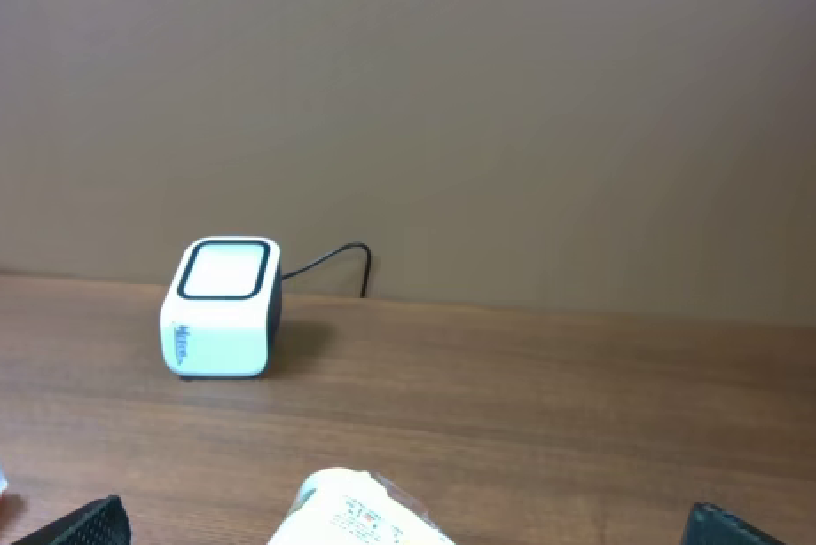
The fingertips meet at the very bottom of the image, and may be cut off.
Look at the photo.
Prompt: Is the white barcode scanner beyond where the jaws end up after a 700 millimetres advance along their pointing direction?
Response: No.

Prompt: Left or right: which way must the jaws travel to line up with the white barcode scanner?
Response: left

